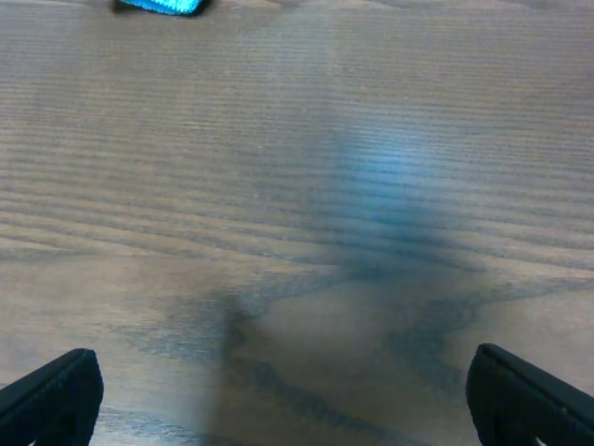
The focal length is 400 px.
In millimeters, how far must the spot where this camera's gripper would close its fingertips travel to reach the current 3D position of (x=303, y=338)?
80

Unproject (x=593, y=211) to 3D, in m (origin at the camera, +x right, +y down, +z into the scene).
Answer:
(0.142, -0.006, 0.199)

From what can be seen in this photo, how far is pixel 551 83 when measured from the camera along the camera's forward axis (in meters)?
0.23

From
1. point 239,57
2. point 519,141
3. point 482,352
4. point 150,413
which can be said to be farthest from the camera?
point 239,57

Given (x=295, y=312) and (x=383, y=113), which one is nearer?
(x=295, y=312)

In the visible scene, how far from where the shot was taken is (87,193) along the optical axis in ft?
0.68

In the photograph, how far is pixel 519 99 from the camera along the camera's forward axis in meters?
0.23

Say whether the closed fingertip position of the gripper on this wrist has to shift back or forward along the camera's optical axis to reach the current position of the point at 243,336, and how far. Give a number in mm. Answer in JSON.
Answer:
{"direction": "forward", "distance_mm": 79}

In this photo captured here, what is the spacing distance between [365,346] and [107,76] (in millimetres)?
218

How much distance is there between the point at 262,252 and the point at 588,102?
19.8cm

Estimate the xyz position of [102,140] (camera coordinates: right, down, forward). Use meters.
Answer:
(-0.111, -0.047, 0.222)

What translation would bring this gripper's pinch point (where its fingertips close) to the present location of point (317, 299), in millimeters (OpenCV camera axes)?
(15, 0, 86)

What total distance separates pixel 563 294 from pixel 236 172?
162 millimetres

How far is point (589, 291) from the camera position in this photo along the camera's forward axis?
0.596ft

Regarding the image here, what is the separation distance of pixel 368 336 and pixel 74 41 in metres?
0.26

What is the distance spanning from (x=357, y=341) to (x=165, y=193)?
0.12 m

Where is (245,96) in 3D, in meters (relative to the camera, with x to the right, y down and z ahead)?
(-0.030, -0.074, 0.234)

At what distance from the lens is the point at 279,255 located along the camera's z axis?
7.49 inches

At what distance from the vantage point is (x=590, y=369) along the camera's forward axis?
167 millimetres

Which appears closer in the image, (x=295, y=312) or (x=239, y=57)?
(x=295, y=312)

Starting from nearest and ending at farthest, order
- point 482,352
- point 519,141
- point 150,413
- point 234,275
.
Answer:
point 482,352
point 150,413
point 234,275
point 519,141

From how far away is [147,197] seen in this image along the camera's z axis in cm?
20.5

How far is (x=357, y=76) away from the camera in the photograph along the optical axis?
0.24 metres

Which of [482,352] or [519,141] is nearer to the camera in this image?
[482,352]

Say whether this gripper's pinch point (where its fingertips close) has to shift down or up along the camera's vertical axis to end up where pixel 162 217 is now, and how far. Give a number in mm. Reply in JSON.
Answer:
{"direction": "up", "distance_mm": 37}

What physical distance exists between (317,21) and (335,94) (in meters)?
0.06

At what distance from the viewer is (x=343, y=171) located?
8.28 inches
